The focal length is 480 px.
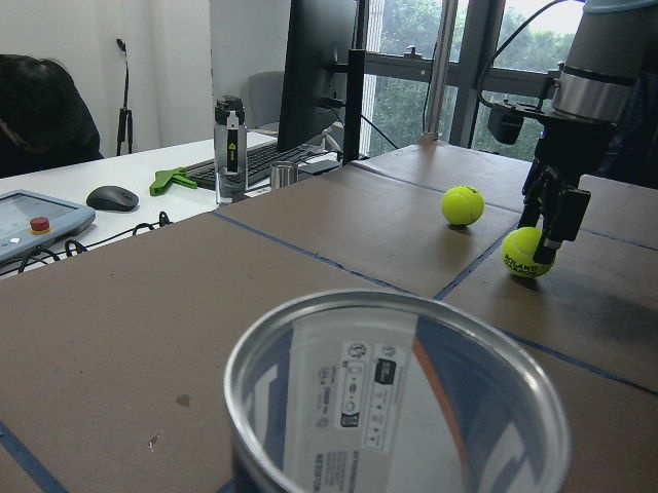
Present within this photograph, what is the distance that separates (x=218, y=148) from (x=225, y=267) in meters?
0.46

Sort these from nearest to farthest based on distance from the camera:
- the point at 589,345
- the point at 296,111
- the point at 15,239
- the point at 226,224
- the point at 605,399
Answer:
the point at 605,399 < the point at 589,345 < the point at 226,224 < the point at 15,239 < the point at 296,111

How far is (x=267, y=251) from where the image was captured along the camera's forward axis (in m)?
0.66

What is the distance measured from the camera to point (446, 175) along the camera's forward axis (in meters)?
1.05

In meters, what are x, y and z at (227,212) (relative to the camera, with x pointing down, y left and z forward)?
(-0.060, 0.165, 0.775)

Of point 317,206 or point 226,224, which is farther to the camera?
point 317,206

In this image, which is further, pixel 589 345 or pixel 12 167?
pixel 12 167

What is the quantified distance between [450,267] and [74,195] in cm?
84.5

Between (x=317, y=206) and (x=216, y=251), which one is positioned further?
(x=317, y=206)

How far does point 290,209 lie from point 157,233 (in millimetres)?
223

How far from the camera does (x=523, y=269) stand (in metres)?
0.61

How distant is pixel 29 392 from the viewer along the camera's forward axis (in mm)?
394

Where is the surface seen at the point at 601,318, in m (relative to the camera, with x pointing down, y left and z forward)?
(0.082, -0.319, 0.559)

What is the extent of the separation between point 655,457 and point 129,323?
1.597 ft

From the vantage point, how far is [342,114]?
1.27 m

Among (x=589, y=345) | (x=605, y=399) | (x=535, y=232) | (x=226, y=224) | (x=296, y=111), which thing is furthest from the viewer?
(x=296, y=111)

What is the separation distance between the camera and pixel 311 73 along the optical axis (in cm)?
102.7

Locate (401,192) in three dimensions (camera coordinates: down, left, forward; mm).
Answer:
(-110, -140, 928)

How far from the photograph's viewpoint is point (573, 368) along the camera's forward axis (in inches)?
18.60

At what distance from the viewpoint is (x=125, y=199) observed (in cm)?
100.4

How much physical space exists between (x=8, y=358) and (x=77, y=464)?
15.4cm

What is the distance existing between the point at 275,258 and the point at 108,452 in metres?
0.34

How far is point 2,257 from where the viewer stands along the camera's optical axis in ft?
2.43
